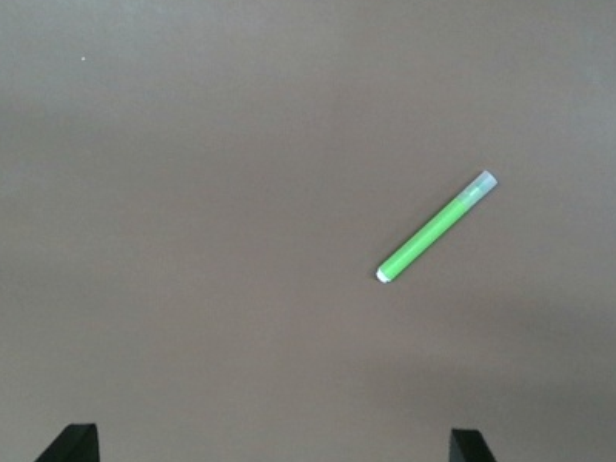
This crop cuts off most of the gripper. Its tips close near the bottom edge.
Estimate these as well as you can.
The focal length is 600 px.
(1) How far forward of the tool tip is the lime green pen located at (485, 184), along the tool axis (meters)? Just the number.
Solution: 0.358
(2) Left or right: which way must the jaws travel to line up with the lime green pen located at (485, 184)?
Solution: right
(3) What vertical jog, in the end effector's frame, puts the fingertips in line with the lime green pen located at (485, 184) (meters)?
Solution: up 0.055
